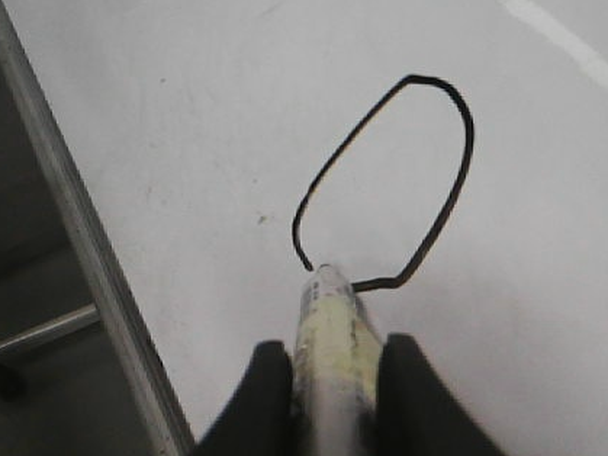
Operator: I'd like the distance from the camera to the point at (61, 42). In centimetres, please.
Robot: 35.5 cm
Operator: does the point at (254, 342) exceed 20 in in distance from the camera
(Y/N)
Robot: N
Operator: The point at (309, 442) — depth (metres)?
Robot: 0.095 m
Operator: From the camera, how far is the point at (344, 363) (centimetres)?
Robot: 12.0 cm
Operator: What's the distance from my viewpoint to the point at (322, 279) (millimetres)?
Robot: 208 mm
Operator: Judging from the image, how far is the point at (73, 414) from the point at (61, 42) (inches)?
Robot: 40.1 in
